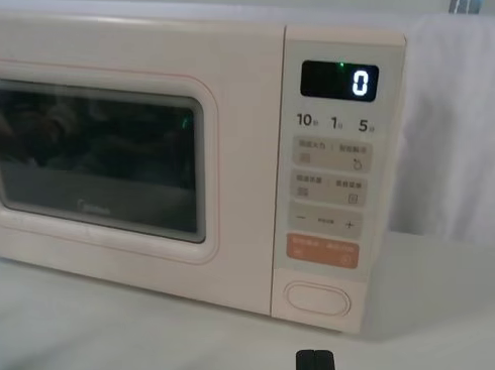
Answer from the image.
In real life, the button at (319, 296) is about 57 millimetres long.
The button at (319, 296) appears at a camera distance of 339 millimetres.
